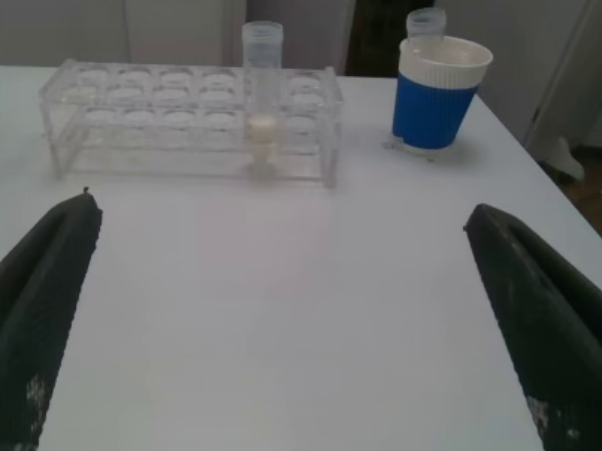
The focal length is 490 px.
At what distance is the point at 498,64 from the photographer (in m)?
1.564

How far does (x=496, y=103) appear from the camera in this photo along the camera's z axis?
1634 millimetres

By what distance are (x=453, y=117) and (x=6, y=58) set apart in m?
1.374

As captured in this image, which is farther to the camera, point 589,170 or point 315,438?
point 589,170

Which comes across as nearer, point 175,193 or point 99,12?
point 175,193

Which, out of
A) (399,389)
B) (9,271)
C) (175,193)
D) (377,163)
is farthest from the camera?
(377,163)

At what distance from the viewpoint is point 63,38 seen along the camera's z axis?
1.293 metres

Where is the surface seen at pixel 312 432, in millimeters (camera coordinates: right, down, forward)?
(6, 105, 245)

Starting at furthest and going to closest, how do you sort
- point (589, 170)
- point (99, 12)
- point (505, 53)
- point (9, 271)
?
point (589, 170), point (505, 53), point (99, 12), point (9, 271)

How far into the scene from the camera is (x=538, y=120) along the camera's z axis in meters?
1.616

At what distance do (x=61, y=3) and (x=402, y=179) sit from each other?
121.9 centimetres

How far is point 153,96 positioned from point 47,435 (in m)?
0.268

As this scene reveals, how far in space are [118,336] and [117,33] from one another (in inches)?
49.15

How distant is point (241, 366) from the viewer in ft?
0.885

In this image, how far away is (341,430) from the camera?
24.8cm

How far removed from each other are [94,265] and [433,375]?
0.739ft

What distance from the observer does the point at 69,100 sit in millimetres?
371

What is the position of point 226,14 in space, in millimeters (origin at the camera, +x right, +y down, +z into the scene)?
(-162, -453, 1035)

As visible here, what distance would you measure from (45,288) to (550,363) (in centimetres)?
9.3

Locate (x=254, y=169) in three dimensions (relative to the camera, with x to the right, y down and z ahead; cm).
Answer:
(-4.1, -4.8, 41.6)

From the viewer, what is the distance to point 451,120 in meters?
0.451

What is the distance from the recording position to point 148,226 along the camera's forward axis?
0.354 metres
